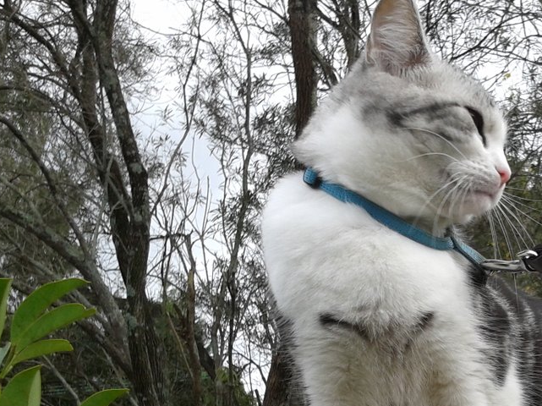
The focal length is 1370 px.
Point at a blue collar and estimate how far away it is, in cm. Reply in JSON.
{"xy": [392, 218], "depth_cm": 61.3}
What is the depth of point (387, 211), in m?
0.616
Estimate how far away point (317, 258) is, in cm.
59.6
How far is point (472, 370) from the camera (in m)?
0.595
